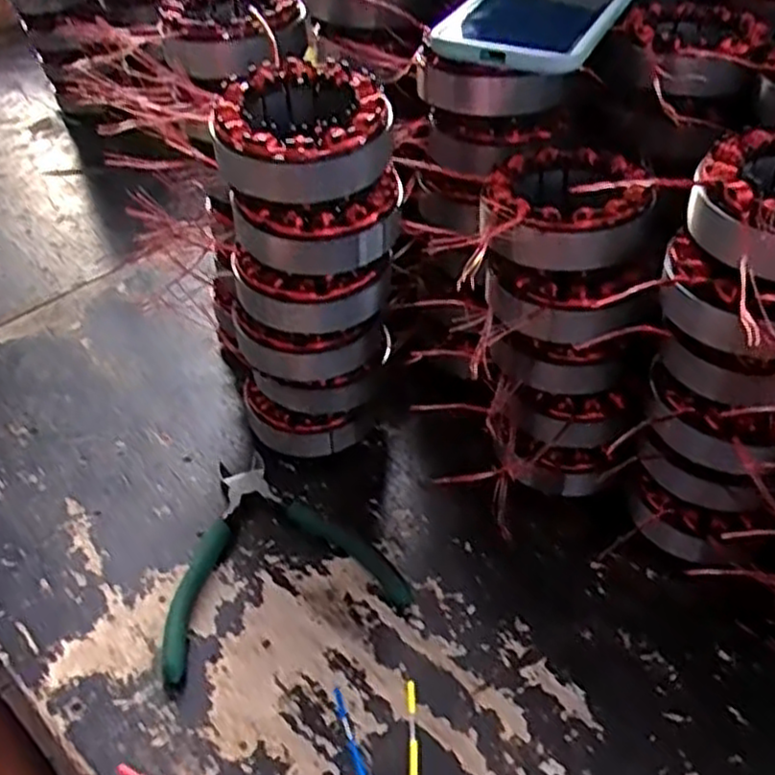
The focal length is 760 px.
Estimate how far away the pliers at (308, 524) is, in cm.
45.4
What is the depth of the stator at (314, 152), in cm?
38.4
